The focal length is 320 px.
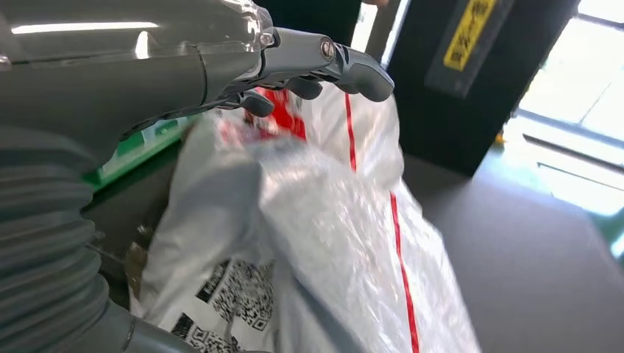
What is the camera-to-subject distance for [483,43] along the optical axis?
0.344 meters

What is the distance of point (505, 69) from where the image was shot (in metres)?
0.346

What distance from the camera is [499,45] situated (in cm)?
33.8

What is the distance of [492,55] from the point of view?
13.59 inches

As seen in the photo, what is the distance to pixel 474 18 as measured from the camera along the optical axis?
1.105ft

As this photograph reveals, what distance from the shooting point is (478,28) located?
33.9 centimetres
